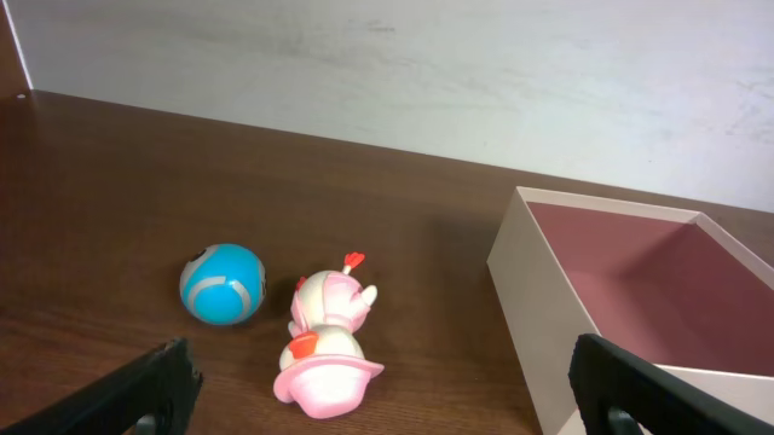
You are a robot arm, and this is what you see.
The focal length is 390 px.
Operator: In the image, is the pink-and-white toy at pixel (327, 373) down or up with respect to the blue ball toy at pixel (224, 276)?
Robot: Down
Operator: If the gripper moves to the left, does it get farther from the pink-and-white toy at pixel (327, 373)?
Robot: No
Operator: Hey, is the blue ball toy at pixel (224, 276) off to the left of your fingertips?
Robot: Yes
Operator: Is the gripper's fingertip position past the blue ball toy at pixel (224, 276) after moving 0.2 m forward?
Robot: Yes
